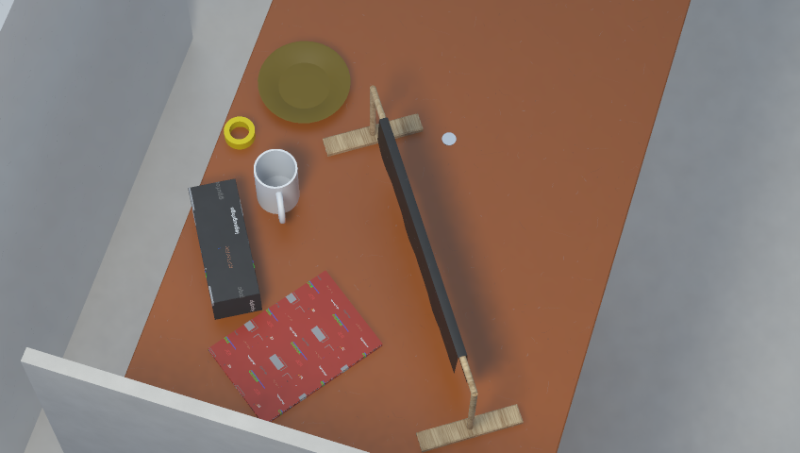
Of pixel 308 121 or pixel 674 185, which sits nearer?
pixel 308 121

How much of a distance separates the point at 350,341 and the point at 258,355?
0.470ft

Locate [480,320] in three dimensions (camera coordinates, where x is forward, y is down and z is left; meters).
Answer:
(3.118, 0.145, -0.125)

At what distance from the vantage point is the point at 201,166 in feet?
13.290

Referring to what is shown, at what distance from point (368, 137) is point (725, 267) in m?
1.044

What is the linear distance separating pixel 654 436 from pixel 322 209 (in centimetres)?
98.2

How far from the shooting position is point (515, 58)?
3304mm

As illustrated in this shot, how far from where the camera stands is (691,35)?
418.5 centimetres

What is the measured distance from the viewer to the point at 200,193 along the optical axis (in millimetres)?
3121

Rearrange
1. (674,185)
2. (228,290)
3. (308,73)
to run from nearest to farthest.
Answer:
(228,290) → (308,73) → (674,185)

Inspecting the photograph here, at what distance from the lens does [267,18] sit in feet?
10.921

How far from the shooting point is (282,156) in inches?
123.58

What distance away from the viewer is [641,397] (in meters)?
3.865

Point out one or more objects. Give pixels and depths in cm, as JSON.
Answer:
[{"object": "book", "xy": [294, 347], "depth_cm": 308.7}, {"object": "mug", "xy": [276, 182], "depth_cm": 320.4}]

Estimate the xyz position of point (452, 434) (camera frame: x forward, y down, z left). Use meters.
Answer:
(3.031, 0.313, -0.079)

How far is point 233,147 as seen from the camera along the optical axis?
3230 millimetres

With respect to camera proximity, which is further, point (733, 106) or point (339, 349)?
point (733, 106)

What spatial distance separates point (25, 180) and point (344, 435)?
0.721 m
